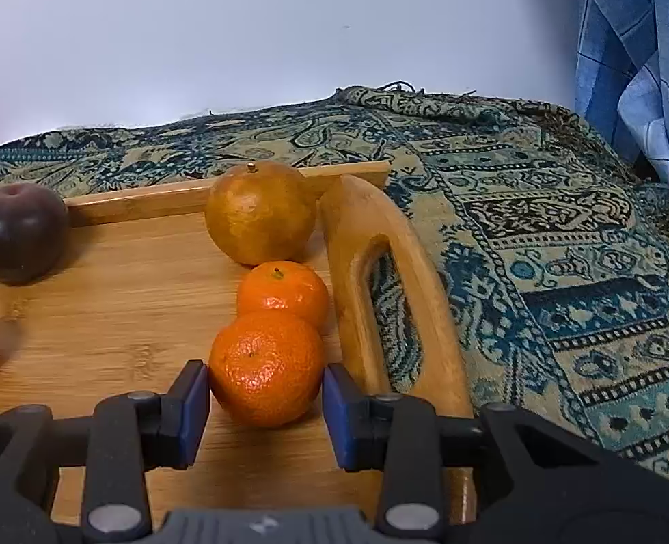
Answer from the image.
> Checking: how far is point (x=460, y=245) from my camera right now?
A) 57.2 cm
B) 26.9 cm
B)
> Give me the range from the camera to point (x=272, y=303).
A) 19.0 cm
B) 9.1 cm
A)
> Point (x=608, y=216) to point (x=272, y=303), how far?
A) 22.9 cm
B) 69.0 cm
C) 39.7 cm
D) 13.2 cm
A)
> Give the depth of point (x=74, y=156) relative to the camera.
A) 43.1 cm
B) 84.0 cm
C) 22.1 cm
A)
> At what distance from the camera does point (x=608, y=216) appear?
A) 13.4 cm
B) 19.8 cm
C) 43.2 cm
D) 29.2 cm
D)
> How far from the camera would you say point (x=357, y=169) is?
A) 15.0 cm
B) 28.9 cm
B)
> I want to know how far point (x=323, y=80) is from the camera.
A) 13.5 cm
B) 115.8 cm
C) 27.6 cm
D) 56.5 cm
D)
